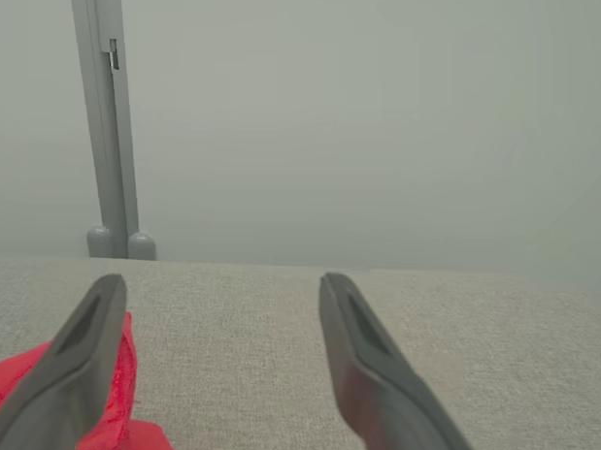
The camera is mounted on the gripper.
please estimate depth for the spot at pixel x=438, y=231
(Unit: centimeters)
69.7
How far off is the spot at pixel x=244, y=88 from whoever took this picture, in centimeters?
59.1
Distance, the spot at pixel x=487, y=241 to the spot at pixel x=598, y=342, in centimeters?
35.7
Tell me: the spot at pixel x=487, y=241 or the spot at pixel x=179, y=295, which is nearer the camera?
spot at pixel x=179, y=295
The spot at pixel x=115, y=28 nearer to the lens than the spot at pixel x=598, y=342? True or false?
False
